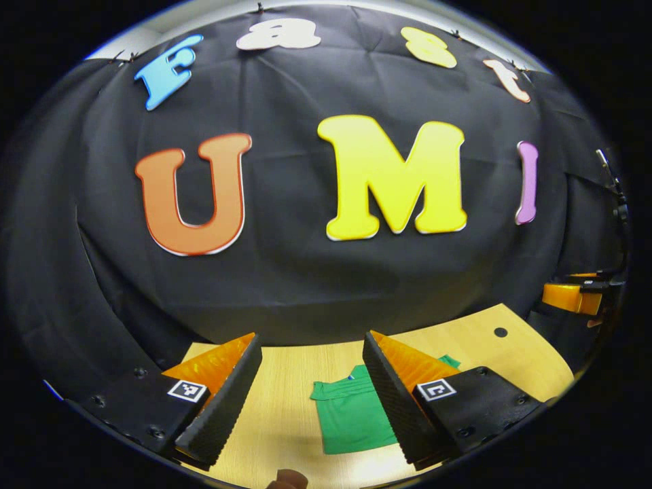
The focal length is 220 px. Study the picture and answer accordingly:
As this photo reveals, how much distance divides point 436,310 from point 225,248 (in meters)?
0.549

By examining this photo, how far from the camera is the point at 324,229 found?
41.8 centimetres

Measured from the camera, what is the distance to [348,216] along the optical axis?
40.7 centimetres

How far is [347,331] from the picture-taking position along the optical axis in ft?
1.616

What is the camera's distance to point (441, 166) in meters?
0.399

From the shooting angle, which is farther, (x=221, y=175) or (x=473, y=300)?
(x=473, y=300)

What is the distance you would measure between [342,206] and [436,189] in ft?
0.699

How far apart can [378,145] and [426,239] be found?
251 millimetres

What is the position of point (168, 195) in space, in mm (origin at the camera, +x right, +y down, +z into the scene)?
(-328, -118, 358)

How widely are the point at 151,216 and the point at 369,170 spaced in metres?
0.472

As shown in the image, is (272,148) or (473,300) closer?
(272,148)

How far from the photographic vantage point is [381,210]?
0.417m

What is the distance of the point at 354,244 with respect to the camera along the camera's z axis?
43.5 centimetres

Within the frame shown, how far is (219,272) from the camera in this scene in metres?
0.409

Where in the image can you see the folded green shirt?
[352,418]

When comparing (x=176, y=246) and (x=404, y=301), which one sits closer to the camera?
(x=176, y=246)

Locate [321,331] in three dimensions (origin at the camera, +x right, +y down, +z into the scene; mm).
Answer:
(-9, 234, 481)

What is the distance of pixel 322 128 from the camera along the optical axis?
35.7cm
